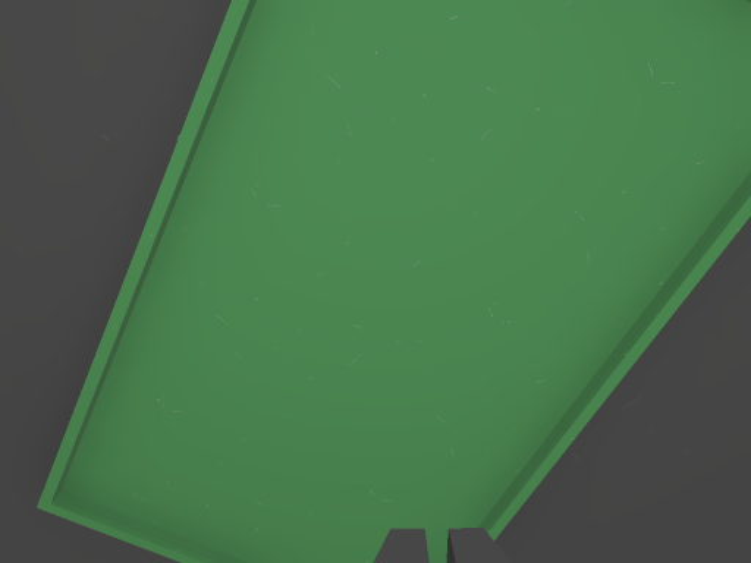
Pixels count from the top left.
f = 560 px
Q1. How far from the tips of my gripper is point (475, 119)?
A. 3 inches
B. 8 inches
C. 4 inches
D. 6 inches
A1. D.

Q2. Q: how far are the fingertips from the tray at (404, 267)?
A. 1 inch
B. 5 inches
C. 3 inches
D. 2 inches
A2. B.

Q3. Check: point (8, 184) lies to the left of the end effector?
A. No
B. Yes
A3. B.

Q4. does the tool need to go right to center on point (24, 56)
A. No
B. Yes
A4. A.

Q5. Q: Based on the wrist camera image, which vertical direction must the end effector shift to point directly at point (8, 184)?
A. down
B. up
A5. B.

